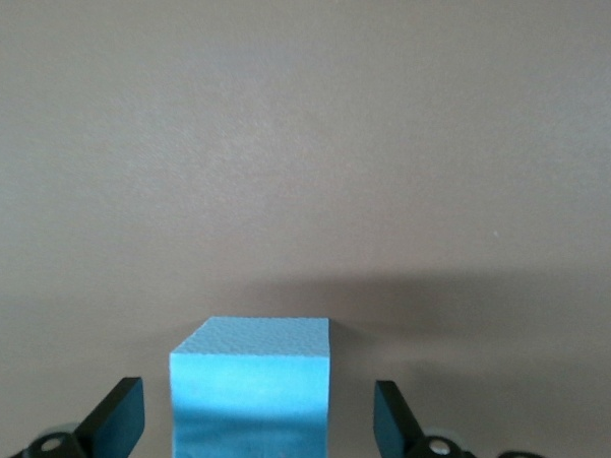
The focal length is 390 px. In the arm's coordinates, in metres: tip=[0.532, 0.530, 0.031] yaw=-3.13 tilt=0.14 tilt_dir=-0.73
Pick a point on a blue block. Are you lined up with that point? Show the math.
Blue block: at (250, 355)
Going straight down, the gripper lands at: (262, 388)
Error right in the image ≈ 0.000 m
Error up in the image ≈ 0.021 m
Image right, in the arm's axes = (cos(yaw), sin(yaw)) = (cos(-3.13), sin(-3.13)) = (-1.000, -0.012)
Image up, in the arm's axes = (-sin(yaw), cos(yaw)) = (0.012, -1.000)
Move = error right * image right + error up * image up = 0.000 * (-1.000, -0.012) + 0.021 * (0.012, -1.000) = (0.000, -0.021) m
New position = tip + move = (0.532, 0.530) + (0.000, -0.021) = (0.532, 0.509) m
Length of the move = sqrt(0.000^2 + (-0.021)^2) = 0.021 m
Lined up (within 0.02 m)? 0.021 >= 0.02, so no
